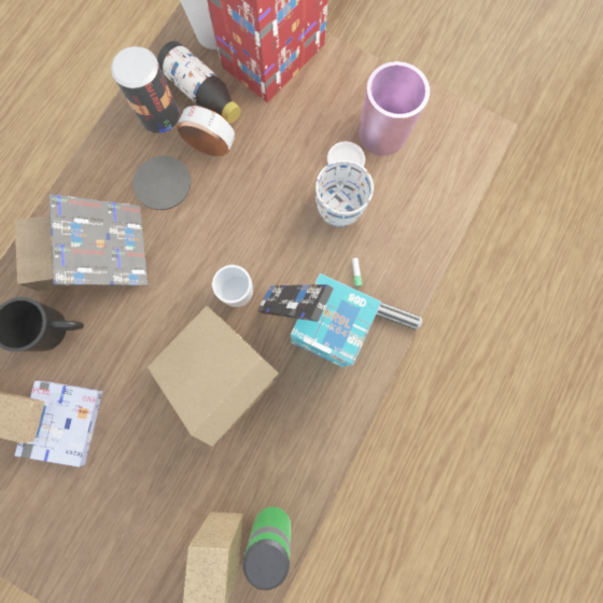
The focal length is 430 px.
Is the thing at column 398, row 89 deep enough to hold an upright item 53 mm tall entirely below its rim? Yes.
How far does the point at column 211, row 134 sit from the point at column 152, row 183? 137 mm.
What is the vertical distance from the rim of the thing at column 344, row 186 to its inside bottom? 73 mm.
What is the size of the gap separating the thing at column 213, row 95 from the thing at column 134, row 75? 19 mm.
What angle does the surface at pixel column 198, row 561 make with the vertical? 90 degrees.
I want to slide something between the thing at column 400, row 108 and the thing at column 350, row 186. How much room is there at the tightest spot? 67 mm.
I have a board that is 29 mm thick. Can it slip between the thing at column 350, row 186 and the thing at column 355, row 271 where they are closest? Yes.
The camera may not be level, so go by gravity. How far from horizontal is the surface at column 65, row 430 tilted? 0 degrees.
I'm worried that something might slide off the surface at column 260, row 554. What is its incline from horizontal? 0 degrees.
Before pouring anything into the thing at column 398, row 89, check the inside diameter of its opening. 80 mm.
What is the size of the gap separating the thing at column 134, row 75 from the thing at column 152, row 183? 40 mm.
